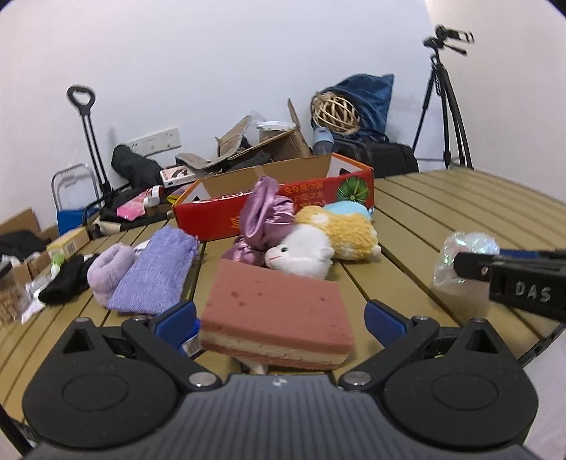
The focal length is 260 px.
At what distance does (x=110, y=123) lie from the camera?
0.949 m

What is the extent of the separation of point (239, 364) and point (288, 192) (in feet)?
0.903

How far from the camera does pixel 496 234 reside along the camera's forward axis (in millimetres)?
285

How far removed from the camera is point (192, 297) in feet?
0.949

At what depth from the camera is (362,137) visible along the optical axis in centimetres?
93.9

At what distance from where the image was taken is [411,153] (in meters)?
0.817

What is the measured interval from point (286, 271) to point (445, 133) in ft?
3.555

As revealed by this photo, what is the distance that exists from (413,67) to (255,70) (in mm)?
817

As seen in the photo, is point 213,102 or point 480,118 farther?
point 480,118

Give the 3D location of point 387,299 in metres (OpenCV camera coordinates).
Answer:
(0.100, 0.058, 0.229)

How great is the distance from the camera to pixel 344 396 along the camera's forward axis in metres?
0.052

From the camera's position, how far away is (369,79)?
2.906 ft

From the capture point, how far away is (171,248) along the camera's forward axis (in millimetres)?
320

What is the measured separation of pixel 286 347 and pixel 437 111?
1.499m

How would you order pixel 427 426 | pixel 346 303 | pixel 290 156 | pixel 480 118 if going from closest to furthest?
pixel 427 426, pixel 346 303, pixel 290 156, pixel 480 118

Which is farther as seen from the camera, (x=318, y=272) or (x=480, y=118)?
(x=480, y=118)

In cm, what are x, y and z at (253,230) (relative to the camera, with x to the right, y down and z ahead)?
(-2.8, -0.7, 27.0)

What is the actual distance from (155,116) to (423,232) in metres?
1.127

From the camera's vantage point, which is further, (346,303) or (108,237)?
(108,237)

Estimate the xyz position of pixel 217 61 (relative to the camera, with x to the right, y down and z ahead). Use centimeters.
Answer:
(-27.4, -75.9, 93.6)

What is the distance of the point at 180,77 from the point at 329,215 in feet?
3.439

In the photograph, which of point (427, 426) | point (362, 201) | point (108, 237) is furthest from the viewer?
point (108, 237)

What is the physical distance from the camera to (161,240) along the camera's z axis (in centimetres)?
33.1
